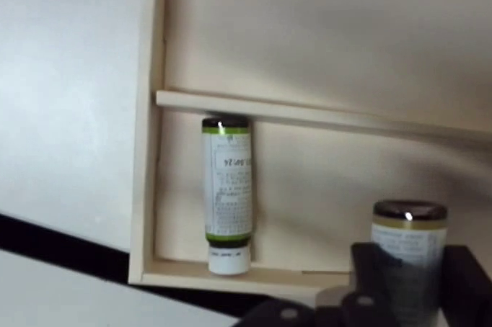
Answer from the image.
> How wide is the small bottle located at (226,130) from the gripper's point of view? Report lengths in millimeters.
23 millimeters
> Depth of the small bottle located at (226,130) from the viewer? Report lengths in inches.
10.1 inches
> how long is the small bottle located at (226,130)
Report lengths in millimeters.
81 millimeters
